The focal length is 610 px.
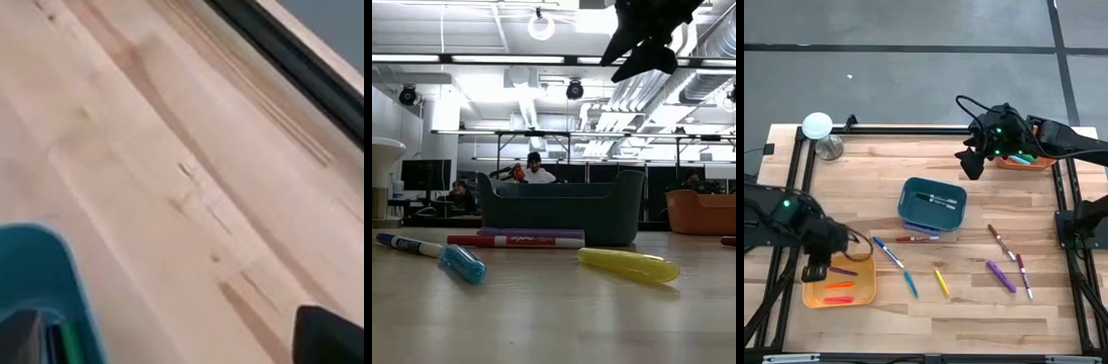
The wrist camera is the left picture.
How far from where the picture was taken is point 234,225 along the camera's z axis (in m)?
0.413

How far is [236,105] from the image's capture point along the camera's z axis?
1.530 feet

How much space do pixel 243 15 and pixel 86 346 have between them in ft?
0.961

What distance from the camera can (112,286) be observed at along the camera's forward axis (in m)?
0.394

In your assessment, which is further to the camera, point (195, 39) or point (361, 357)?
point (195, 39)

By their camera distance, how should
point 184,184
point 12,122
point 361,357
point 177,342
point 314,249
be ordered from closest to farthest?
point 361,357 → point 177,342 → point 314,249 → point 184,184 → point 12,122

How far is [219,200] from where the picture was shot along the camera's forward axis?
42.4cm

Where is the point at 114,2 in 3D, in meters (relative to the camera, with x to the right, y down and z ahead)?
(-0.060, -0.155, 0.535)

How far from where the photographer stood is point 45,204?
43.0 cm

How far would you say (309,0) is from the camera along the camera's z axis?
1749 mm

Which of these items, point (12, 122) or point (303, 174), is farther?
point (12, 122)

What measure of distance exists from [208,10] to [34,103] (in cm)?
16.6

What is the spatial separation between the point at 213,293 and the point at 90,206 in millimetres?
109

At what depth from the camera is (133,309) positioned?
0.385 metres

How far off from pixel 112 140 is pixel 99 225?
0.235 ft

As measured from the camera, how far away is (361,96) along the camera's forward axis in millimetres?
446

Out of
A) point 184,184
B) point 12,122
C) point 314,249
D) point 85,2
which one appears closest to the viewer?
point 314,249

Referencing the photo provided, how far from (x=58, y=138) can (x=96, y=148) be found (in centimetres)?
3.2

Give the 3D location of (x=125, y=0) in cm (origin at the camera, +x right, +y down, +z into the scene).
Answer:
(-5.1, -15.7, 53.6)

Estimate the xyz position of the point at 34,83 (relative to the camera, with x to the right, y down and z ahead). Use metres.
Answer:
(-0.122, -0.081, 0.493)

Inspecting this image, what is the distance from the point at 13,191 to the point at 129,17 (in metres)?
0.187

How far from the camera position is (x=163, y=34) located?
0.511 m

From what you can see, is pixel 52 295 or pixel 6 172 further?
pixel 6 172
